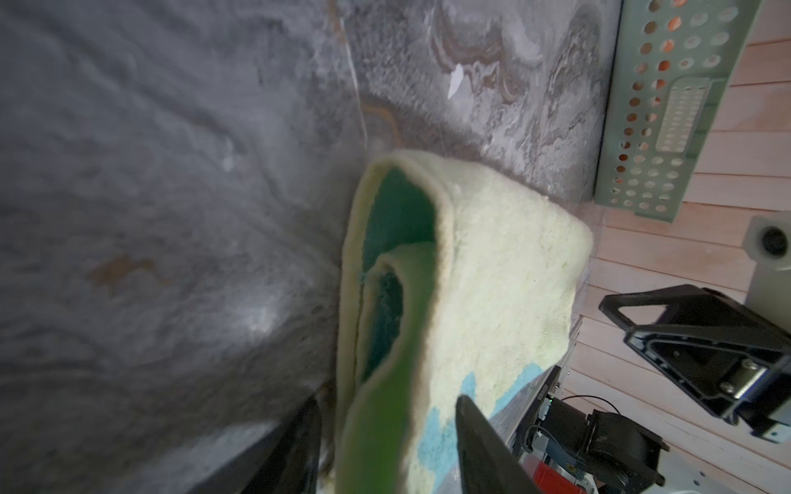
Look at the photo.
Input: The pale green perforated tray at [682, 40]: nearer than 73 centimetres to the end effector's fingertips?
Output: yes
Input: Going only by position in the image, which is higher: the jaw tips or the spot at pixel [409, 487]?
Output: the jaw tips
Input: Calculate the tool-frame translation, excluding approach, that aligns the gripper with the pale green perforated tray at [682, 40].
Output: right 24.6 centimetres, then up 13.3 centimetres
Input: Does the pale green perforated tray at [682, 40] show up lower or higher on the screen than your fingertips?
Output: higher
